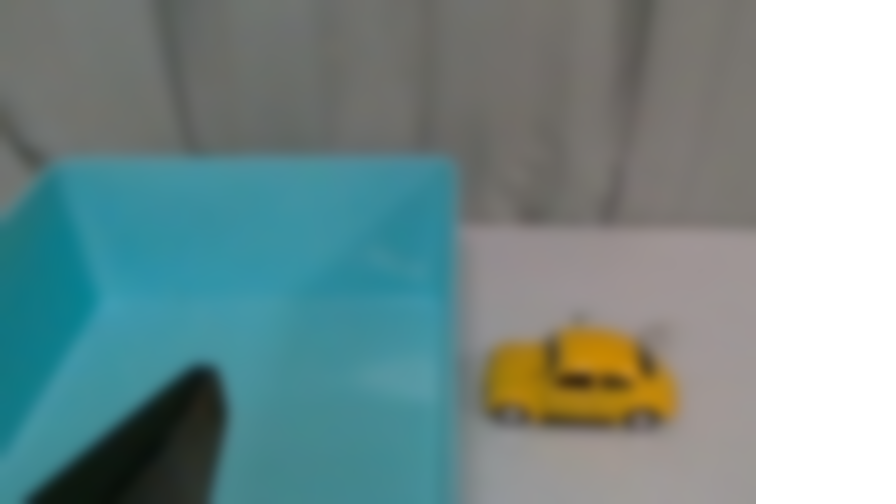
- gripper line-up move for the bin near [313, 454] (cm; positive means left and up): 9, -26
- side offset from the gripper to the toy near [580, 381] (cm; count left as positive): -5
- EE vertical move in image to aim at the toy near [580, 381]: down
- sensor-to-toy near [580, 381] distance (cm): 43
